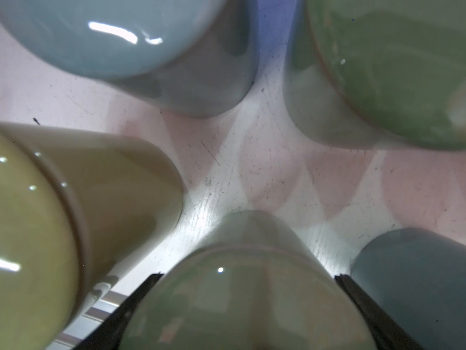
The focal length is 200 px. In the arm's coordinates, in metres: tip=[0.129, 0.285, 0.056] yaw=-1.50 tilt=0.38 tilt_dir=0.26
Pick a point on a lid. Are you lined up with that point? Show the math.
Lid: at (104, 39)
Going straight down, the gripper lands at: (259, 241)
Error right in the picture ≈ -0.039 m
Error up in the picture ≈ 0.088 m
Picture right, in the arm's axes = (cos(yaw), sin(yaw)) = (cos(-1.50), sin(-1.50)) = (0.071, -0.997)
Picture up, in the arm's axes = (-sin(yaw), cos(yaw)) = (0.997, 0.071)
Move = error right × picture right + error up × picture up = -0.039 × (0.071, -0.997) + 0.088 × (0.997, 0.071) = (0.085, 0.045) m
Goal = tip + move = (0.129, 0.285) + (0.085, 0.045) = (0.214, 0.330) m
Distance to move = √(0.085² + 0.045²) = 0.096 m
Lined up (within 0.02 m)? 0.096 ≥ 0.02, so no
